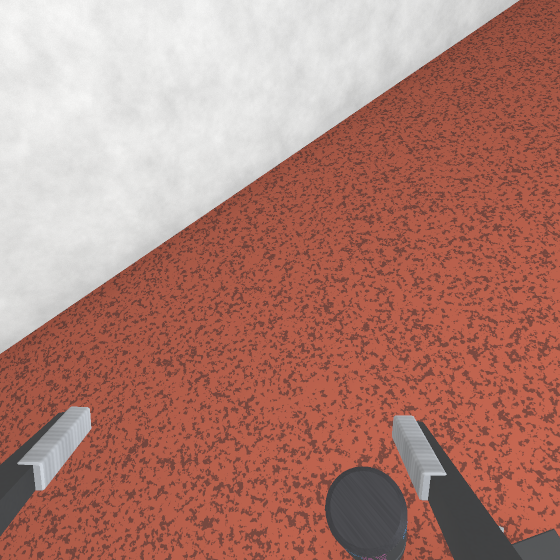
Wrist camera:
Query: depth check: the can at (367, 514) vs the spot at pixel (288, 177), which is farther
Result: The spot at pixel (288, 177).
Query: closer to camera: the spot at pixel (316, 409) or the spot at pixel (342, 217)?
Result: The spot at pixel (316, 409).
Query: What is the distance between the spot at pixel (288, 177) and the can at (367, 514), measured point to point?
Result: 533 mm.
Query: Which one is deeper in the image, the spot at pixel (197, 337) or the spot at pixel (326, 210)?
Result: The spot at pixel (326, 210).
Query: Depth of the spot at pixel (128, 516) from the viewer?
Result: 440 mm.
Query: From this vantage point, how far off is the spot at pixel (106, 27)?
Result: 468 mm.
